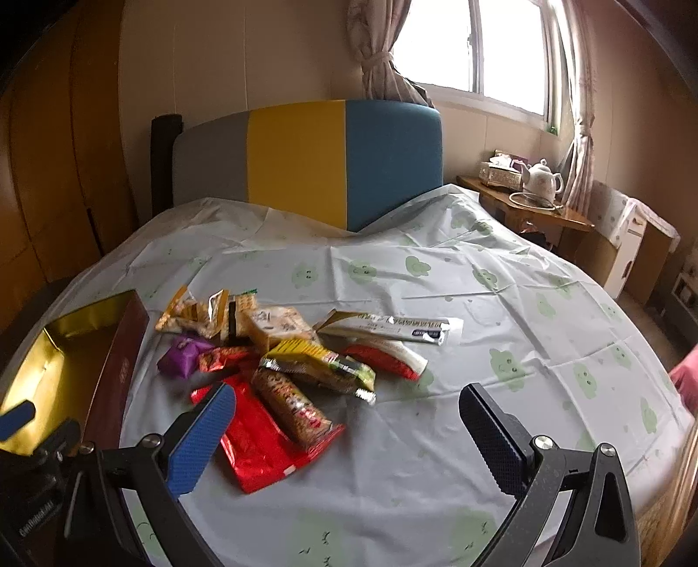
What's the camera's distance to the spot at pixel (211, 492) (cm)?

approx. 15.9 cm

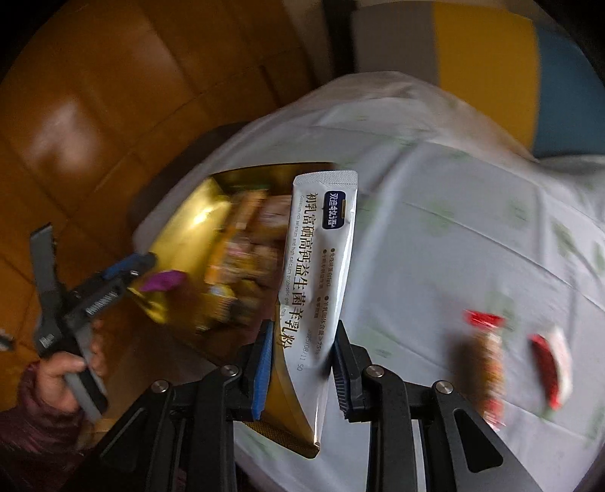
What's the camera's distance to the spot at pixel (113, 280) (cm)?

approx. 15.9 cm

